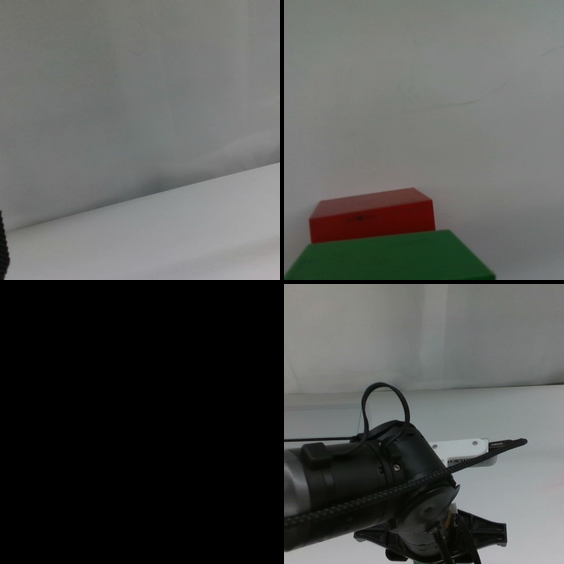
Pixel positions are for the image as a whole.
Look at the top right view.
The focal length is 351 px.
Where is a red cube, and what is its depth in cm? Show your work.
Pixel: (371, 216)
Opposite edges: (310, 221), (433, 208)
Apparent span = sqrt((433 - 310)^2 + (221 - 208)^2) = 124 px
True span ≈ 5.8 cm
Distance = focal length * true span / apparent span = 351 * 5.8 / 124 = 16.4 cm
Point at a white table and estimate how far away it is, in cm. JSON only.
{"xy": [492, 117], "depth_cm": 19.4}
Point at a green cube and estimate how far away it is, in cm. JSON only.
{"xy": [389, 257], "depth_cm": 13.7}
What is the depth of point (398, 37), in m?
0.19
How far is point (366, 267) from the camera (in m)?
0.13
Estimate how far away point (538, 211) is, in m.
0.20
